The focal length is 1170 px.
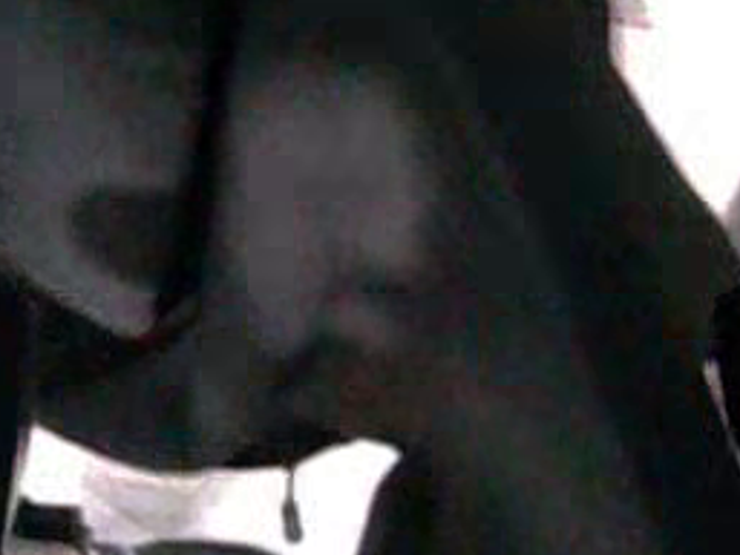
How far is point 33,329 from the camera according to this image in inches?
3.89

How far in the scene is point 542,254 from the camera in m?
0.099

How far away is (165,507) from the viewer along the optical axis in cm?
72.1

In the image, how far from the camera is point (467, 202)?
0.338 feet

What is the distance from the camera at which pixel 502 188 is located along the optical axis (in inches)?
3.94

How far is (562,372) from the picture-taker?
9.7 centimetres

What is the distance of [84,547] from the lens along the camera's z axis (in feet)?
1.575
